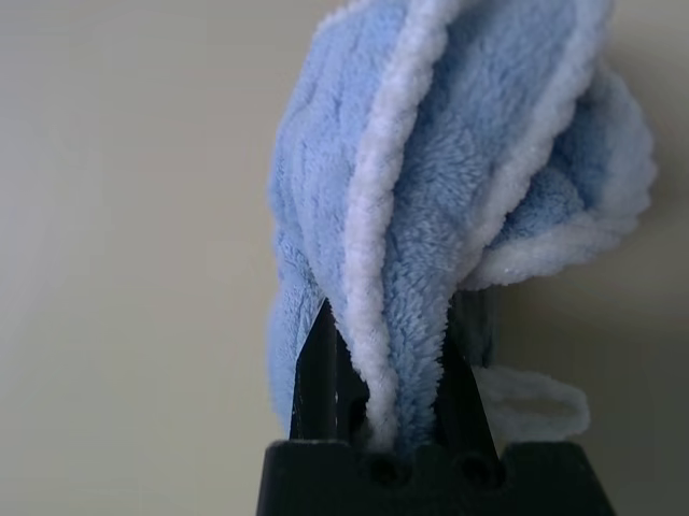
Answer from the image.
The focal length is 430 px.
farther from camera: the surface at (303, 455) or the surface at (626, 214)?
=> The surface at (626, 214).
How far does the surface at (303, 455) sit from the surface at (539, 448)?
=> 35 mm.
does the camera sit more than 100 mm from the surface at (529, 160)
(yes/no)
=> No.
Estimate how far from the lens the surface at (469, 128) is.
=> 75 mm.
